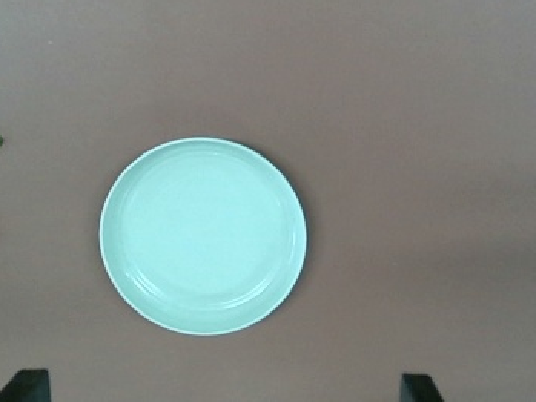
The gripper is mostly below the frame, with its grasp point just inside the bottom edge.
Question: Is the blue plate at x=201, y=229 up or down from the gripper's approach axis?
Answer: It's down in the gripper's frame.

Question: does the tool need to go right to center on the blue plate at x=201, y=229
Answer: nope

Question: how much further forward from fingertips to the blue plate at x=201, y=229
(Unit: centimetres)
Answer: Estimated 42.6 cm.

